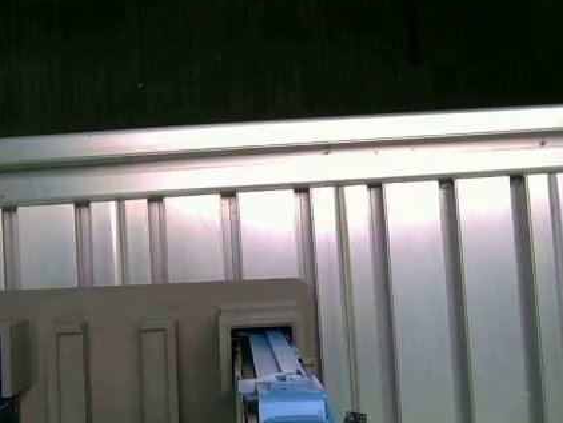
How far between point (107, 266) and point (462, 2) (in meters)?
1.100

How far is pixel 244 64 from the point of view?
1.104 metres

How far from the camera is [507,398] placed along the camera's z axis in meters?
0.289

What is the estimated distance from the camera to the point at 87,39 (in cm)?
108.7

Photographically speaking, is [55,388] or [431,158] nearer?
[55,388]

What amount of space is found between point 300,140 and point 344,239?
0.193 ft

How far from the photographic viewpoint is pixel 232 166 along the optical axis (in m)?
0.287

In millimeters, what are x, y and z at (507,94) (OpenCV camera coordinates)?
(474, -246, 1136)

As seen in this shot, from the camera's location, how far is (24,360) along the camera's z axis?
0.835 feet

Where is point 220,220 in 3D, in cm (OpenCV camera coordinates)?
(-3.3, 0.5, 28.4)

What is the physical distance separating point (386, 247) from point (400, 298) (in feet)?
0.094

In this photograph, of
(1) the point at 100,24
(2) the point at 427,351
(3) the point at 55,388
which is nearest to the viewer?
(3) the point at 55,388

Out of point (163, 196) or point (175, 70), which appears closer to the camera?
point (163, 196)

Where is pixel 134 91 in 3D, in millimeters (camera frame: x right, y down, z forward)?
(-306, -249, 1085)

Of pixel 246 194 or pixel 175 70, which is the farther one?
pixel 175 70

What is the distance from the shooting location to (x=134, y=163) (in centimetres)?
28.3

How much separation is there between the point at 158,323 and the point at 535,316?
0.668 feet

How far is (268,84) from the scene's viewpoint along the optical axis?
110.3cm

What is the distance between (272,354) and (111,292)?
10.9 cm

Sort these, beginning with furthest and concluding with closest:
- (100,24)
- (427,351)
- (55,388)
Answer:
(100,24), (427,351), (55,388)

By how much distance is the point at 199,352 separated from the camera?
0.269m

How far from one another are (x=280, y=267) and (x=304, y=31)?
36.54 inches

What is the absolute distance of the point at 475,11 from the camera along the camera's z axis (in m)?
1.149
